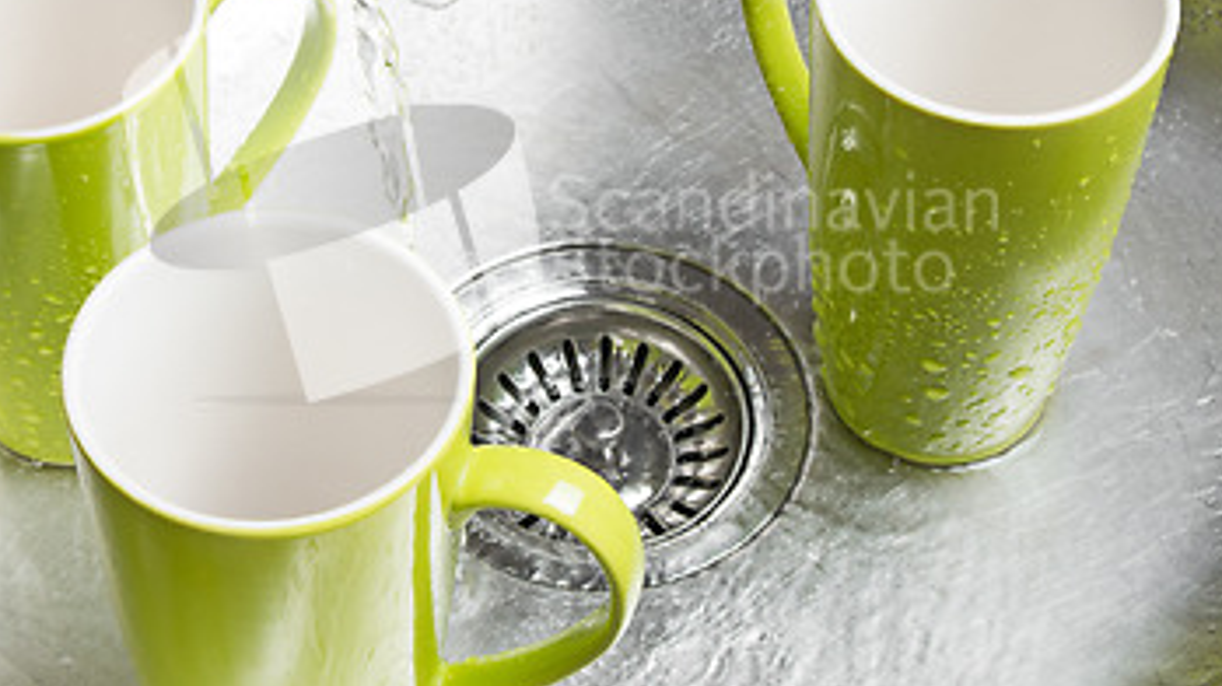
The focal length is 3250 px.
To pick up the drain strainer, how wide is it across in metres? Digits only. 0.108
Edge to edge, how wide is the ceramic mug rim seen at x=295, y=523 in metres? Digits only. 0.089
